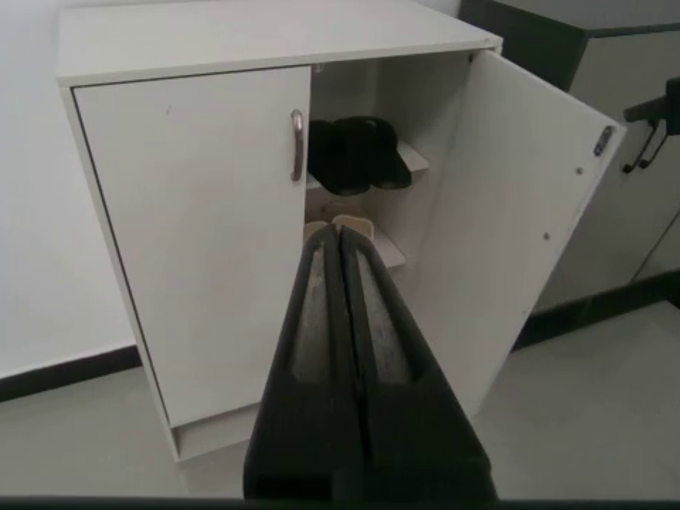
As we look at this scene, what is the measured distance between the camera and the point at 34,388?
0.937m

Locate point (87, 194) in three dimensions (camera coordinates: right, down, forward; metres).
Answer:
(-0.423, -0.101, 0.737)

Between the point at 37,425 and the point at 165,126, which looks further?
the point at 37,425

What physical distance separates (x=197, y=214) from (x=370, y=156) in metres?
0.300

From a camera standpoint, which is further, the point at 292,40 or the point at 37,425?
the point at 37,425

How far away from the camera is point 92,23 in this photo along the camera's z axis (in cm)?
53.1

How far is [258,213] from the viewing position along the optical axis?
1.882ft

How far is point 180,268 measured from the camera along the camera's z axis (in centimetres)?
56.6

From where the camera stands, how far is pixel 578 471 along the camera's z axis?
39.25 inches

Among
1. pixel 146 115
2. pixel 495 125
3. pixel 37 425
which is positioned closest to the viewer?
pixel 146 115

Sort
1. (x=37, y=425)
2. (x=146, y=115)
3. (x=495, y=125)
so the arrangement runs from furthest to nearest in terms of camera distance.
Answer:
(x=37, y=425) > (x=495, y=125) > (x=146, y=115)

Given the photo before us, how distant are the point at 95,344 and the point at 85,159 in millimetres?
655

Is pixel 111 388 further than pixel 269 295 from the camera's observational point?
Yes

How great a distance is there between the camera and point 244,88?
466mm

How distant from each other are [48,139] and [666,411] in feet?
4.565

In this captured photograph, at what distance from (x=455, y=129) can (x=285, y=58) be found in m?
0.305

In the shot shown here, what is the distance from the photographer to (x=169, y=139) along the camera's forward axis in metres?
0.461

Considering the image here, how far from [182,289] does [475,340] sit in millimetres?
460

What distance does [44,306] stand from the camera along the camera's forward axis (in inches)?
33.01

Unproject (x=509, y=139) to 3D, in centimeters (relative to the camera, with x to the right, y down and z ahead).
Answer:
(20.7, -14.3, 59.2)

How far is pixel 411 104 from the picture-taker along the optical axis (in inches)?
30.25

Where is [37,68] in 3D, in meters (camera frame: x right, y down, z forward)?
(-0.423, -0.261, 0.609)

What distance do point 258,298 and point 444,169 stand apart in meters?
0.343
